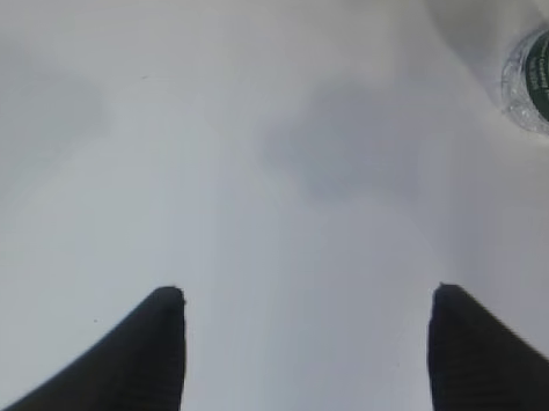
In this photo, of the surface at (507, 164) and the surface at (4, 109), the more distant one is the surface at (507, 164).
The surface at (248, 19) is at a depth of 292mm.
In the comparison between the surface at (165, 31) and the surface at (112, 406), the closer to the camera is the surface at (112, 406).
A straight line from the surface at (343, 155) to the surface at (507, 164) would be 96mm long.
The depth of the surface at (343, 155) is 298mm.
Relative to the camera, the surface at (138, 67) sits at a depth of 282mm.
